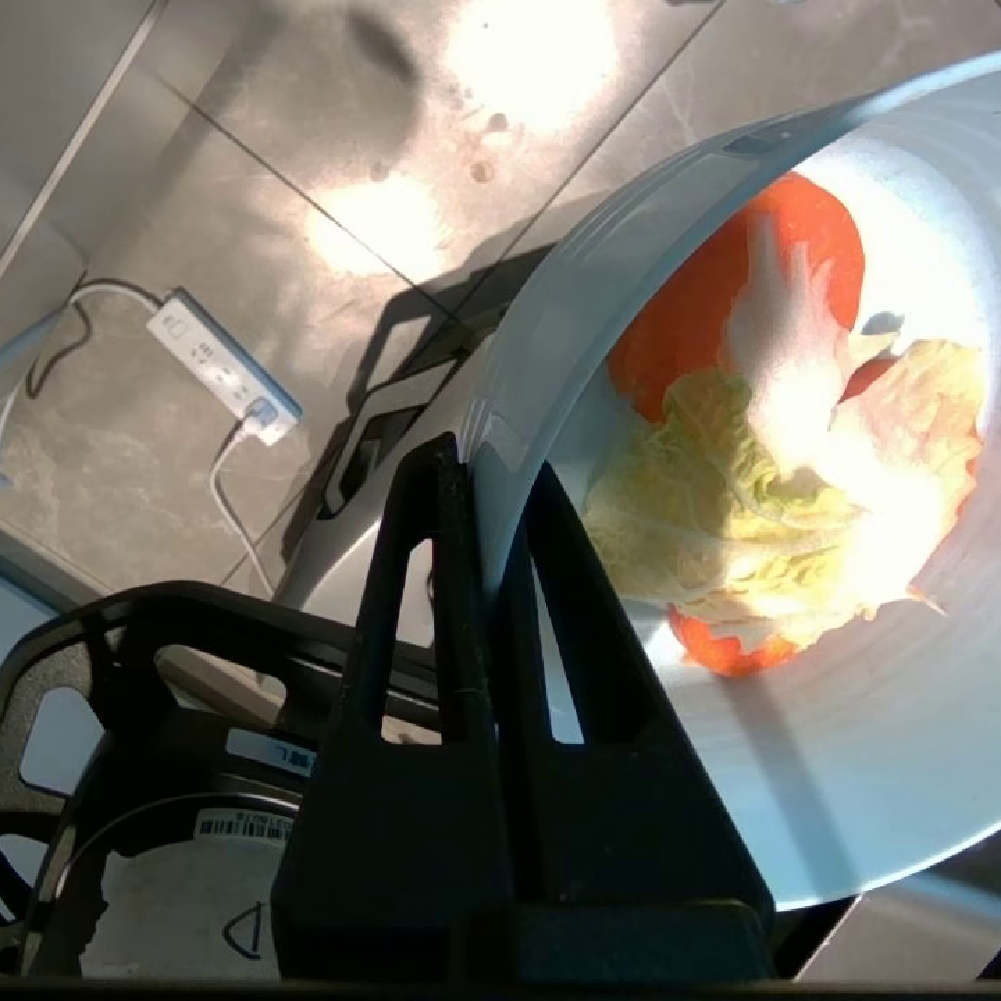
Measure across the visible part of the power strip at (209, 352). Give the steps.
Actual size ≈ 20.9 cm
Opposite edges: (163, 306), (288, 432)
Size in pixels = sqrt((288 - 163)^2 + (432 - 306)^2) = 177 px
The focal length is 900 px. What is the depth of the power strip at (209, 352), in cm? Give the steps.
Depth = focal length * actual size / size in pixels = 900 * 20.9 / 177 = 106.3 cm
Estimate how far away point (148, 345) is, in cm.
109.1
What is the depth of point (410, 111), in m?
0.955
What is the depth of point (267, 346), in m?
1.088
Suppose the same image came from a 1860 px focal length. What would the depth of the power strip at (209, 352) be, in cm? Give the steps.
Depth = focal length * actual size / size in pixels = 1860 * 20.9 / 177 = 219.6 cm
